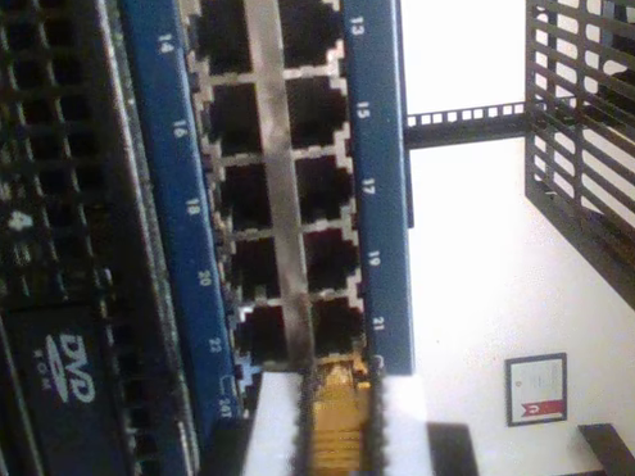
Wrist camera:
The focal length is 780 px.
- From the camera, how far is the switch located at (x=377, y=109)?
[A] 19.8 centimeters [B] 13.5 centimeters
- B
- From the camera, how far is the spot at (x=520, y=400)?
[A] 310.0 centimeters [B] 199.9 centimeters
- A
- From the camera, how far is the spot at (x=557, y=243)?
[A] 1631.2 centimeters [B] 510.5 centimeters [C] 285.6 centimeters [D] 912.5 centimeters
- C
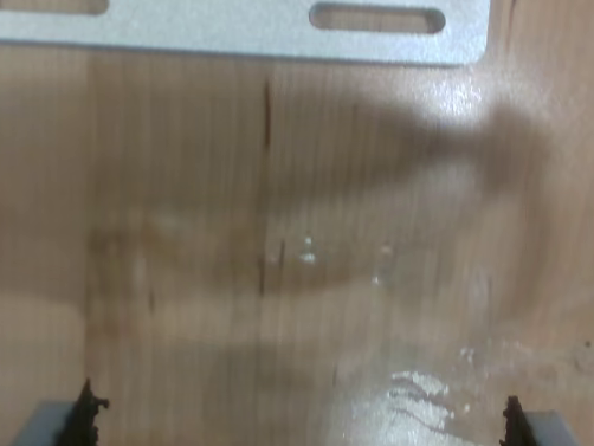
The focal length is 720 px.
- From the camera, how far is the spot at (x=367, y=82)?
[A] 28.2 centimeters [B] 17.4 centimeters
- B
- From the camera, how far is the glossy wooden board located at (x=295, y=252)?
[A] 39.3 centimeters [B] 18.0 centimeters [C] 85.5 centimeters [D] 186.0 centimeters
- B
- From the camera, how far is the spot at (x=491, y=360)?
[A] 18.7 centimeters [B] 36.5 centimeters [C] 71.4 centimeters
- A
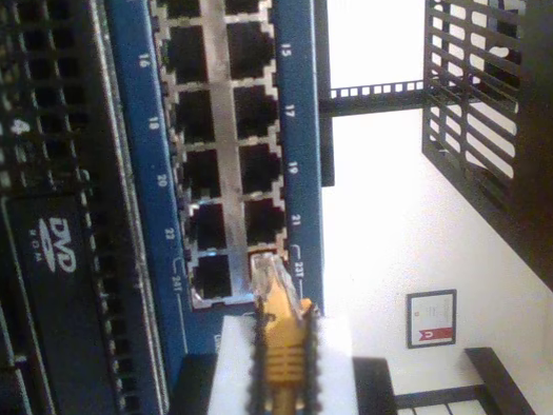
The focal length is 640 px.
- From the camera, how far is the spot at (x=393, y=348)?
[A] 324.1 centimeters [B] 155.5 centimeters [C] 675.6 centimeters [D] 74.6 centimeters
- A
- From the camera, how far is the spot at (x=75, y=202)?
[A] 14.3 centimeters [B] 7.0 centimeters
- A
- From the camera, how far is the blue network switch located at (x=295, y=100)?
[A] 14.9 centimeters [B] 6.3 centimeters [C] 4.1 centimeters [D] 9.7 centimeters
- A
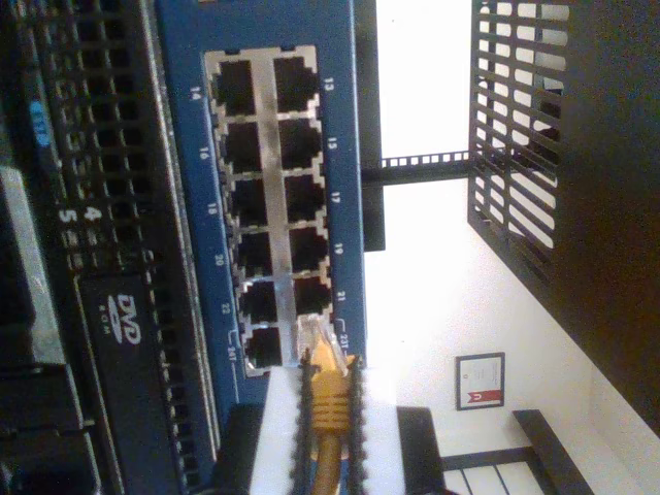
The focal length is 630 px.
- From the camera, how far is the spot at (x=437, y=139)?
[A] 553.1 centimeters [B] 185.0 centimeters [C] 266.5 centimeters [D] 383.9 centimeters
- C
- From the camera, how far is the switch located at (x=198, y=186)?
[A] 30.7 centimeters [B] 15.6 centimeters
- B
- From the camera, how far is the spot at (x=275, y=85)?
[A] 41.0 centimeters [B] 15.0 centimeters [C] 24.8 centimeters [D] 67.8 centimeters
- B
